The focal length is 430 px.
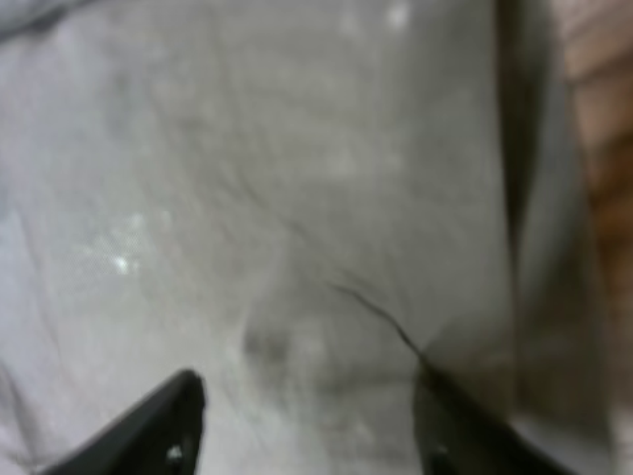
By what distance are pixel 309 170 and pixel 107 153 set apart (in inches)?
2.68

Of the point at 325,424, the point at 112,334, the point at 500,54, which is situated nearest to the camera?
the point at 500,54

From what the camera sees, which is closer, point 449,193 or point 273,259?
point 449,193

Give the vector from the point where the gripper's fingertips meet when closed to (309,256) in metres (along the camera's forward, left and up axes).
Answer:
(0.015, 0.000, 0.030)

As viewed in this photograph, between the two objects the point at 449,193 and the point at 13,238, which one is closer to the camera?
the point at 449,193

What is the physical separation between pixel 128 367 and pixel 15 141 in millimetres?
92

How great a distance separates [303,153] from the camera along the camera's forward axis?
0.101 meters

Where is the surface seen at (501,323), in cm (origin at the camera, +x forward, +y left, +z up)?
(9.3, -4.0, -1.9)

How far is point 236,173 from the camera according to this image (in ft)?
0.364

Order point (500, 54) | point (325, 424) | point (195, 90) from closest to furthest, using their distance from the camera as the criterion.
point (500, 54), point (195, 90), point (325, 424)

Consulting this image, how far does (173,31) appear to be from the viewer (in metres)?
0.105

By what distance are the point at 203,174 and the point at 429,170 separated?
2.36 inches

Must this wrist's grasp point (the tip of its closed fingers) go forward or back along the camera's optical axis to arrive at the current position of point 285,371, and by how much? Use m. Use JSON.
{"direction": "forward", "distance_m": 0.033}

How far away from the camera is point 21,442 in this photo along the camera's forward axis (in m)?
0.239

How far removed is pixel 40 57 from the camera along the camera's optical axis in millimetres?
126

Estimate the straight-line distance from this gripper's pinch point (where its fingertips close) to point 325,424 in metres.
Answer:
0.040

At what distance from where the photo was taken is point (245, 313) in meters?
0.127

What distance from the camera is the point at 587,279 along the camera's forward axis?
83 mm

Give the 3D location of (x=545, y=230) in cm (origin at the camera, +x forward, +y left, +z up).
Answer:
(8.3, -4.4, 0.1)

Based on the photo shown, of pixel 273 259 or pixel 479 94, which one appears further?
pixel 273 259

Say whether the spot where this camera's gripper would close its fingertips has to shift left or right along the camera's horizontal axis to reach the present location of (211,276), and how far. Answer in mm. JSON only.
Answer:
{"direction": "left", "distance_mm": 29}

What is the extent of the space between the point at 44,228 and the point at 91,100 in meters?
0.060

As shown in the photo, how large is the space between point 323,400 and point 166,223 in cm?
7.0

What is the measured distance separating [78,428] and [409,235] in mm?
193

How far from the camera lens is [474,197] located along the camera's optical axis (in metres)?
0.087

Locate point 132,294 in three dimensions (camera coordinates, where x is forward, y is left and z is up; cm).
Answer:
(14.6, 6.3, -2.0)

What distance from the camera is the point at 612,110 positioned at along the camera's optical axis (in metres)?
0.073
